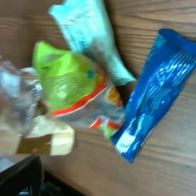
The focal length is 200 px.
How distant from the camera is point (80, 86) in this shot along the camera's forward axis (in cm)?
21.1

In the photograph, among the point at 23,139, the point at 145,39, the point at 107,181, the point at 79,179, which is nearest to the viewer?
the point at 145,39

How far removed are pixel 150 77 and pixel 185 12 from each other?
7.5cm

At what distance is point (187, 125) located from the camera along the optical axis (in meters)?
0.23

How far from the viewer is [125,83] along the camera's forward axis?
0.26 meters

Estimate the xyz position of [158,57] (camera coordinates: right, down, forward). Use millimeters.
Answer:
(60, -41, 193)

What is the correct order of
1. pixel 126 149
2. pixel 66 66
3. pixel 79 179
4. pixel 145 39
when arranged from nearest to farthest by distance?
1. pixel 66 66
2. pixel 145 39
3. pixel 126 149
4. pixel 79 179

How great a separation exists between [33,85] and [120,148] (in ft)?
0.53

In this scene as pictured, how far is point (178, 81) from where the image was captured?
19.1 cm

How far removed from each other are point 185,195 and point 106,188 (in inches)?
6.52

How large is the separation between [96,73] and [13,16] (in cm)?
25.6

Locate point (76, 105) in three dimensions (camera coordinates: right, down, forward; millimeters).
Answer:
(-22, 8, 220)

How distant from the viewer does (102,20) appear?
0.23m

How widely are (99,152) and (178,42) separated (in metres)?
0.25

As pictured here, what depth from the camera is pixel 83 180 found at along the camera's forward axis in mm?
436

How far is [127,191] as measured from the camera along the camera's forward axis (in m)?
0.35

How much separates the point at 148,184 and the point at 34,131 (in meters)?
0.23

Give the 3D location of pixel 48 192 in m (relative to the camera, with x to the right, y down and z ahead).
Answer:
(-0.109, 0.213, 0.477)

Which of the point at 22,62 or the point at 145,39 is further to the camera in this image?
the point at 22,62

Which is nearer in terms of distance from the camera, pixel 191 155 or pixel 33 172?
pixel 33 172

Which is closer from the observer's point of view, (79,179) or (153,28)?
(153,28)

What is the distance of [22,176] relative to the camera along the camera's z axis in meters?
0.08

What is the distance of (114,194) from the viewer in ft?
1.25
